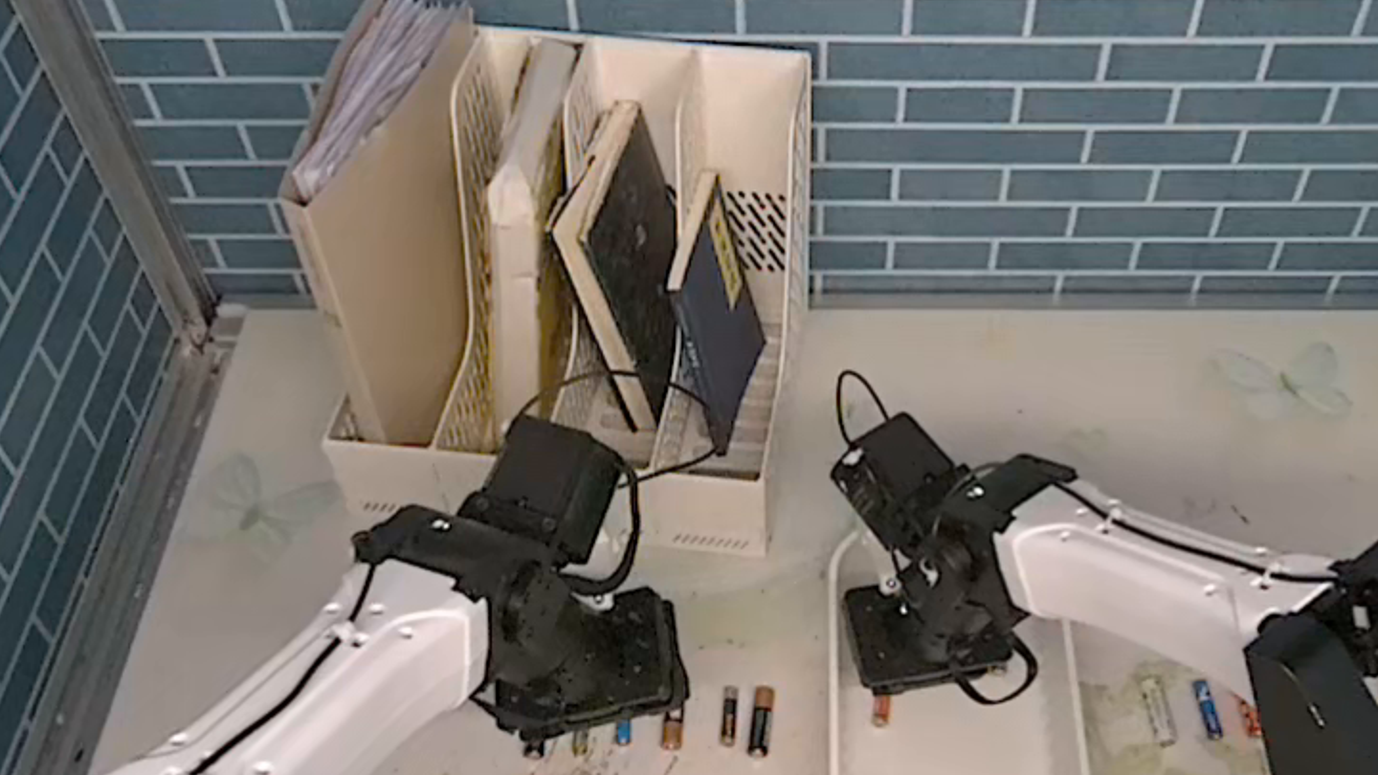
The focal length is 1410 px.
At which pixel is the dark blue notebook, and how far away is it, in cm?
(724, 345), 111.8 cm
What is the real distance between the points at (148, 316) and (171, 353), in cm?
5.0
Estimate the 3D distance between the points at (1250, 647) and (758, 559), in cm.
52.5
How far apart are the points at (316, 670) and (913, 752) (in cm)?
50.9
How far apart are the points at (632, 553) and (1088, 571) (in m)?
0.249
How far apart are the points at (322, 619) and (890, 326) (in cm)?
72.4
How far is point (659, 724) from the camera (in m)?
0.973
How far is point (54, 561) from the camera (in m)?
1.061
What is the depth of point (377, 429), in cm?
101.3
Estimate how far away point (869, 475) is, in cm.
83.9
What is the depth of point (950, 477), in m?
0.826
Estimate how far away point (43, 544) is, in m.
1.046
